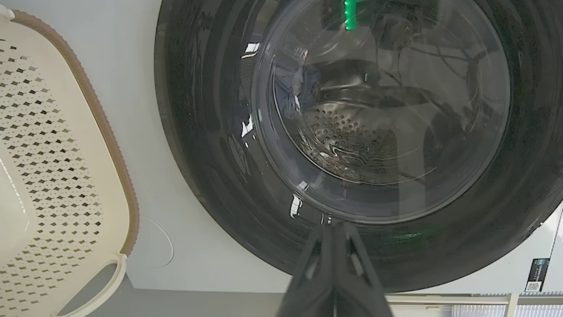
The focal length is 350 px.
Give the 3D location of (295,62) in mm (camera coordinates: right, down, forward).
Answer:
(17, -109, 401)

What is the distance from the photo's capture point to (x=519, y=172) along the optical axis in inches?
13.00

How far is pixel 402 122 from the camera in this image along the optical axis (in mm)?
393

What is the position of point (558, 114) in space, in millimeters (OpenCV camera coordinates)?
(269, -44, 297)

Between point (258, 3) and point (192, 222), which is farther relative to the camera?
point (192, 222)

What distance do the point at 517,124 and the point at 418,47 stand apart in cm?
13.2

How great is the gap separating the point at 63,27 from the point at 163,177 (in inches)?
7.88

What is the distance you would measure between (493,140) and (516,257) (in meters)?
0.173

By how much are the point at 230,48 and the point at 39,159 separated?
27.5cm

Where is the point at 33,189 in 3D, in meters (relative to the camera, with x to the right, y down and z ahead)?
(-0.301, 0.038, 0.470)

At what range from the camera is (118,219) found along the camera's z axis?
464 mm

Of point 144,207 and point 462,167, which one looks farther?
point 144,207

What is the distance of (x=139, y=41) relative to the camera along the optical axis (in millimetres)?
409

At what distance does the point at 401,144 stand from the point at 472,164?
8.5 cm

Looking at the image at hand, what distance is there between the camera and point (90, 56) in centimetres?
43.4

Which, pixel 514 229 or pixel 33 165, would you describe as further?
pixel 33 165

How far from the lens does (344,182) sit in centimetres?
44.3

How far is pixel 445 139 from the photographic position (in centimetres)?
37.7

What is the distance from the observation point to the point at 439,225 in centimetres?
38.4

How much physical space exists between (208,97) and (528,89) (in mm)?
329

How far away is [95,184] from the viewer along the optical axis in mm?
462
